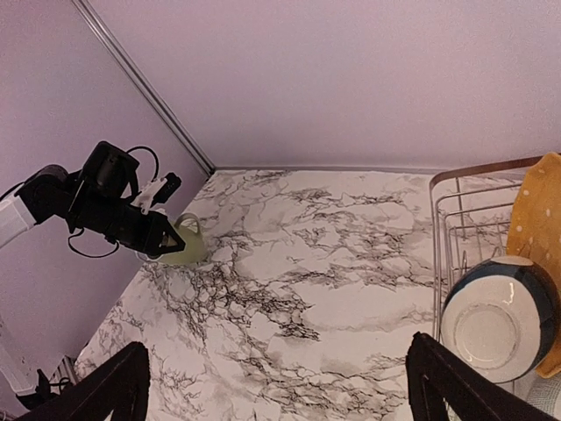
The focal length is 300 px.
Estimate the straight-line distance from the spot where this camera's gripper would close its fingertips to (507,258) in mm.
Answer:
221

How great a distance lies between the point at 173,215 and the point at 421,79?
757mm

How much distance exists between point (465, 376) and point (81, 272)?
84.3cm

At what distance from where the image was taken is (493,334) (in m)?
0.17

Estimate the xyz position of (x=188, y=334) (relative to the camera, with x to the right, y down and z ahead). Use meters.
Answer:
(-0.151, 0.226, 0.497)

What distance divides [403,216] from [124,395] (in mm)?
446

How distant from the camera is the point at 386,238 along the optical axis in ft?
1.42

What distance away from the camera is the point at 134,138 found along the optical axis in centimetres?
77.2

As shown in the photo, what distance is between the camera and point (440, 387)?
2.70 inches

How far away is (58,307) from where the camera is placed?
24.75 inches

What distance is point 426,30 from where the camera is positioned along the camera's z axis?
30.8cm

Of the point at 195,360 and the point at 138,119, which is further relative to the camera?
the point at 138,119

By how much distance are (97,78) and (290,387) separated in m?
0.83

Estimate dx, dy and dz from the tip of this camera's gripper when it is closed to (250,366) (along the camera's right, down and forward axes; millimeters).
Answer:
(-35, 176, 303)

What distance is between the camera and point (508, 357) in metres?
0.16

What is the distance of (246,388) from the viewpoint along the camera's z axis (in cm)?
37.3

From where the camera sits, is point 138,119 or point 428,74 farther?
point 138,119

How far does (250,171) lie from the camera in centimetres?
77.8

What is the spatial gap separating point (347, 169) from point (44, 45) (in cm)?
80.9

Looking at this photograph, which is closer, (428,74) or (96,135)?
(428,74)

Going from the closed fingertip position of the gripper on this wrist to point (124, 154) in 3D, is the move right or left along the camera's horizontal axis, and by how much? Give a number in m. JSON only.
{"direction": "left", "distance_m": 0.207}

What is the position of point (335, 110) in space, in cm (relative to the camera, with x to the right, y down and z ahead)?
(10.9, -17.4, 50.9)

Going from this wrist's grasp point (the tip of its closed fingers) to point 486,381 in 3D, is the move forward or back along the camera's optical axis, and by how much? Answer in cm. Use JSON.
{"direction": "back", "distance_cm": 3.7}

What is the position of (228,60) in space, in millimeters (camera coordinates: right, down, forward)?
(-89, -292, 542)

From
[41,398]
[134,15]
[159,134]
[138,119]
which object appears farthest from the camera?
[159,134]

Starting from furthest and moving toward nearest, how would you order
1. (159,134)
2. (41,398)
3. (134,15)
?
1. (159,134)
2. (134,15)
3. (41,398)

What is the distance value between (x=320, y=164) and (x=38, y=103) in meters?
0.71
